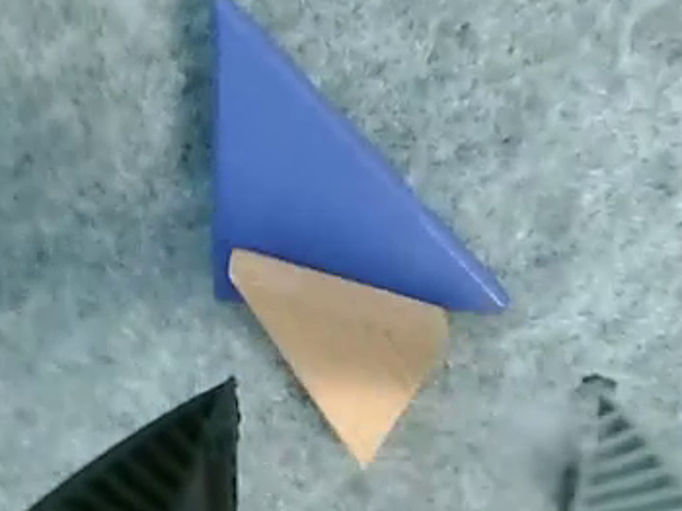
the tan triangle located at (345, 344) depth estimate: 14.5 cm
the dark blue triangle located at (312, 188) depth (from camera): 13.8 cm
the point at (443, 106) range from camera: 13.9 cm
